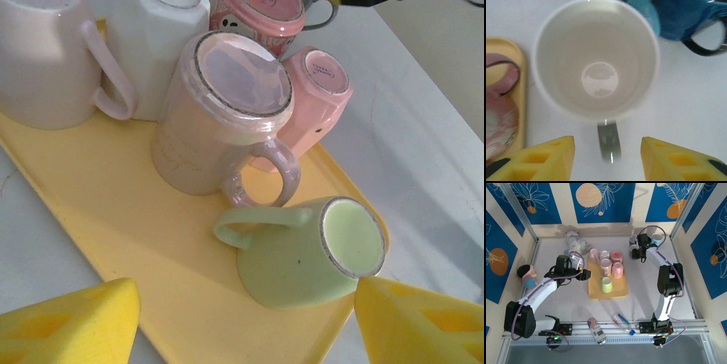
1. Estimate the distance that separates the yellow tray at pixel (x=113, y=228) and the pale green mug at pixel (x=311, y=254).
15.1cm.
2. How far is the surface at (x=301, y=337) beyond the pale green mug at pixel (x=311, y=254) as seen from the camera?
6.3cm.
3. What's the distance from my viewpoint to the yellow tray at pixel (x=113, y=228)?
23.3cm.
4. Compare the depth of the surface at (x=317, y=90) and the surface at (x=383, y=331); which is closer to the camera?
The surface at (x=383, y=331).
5. What is the true 3D distance from the surface at (x=317, y=90) to the surface at (x=301, y=337)?
21.1cm.
